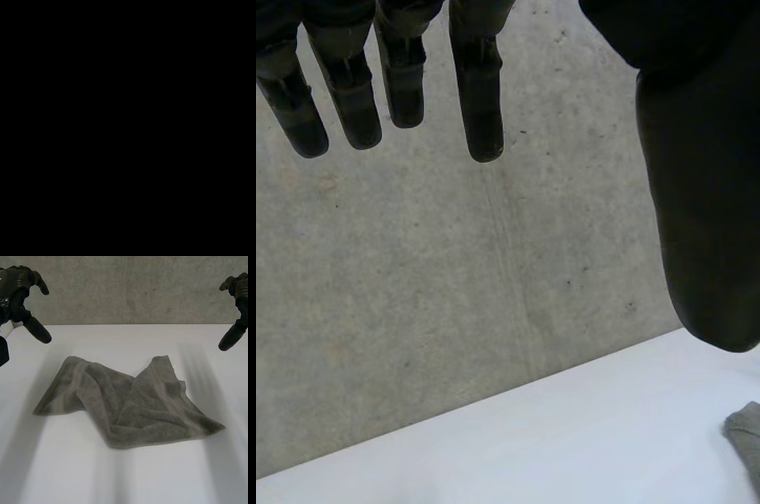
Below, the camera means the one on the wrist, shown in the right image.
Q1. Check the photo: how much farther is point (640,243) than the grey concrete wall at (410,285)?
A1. 0.123 metres

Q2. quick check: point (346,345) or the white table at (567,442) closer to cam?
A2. The white table at (567,442)

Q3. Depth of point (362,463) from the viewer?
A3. 0.590 metres

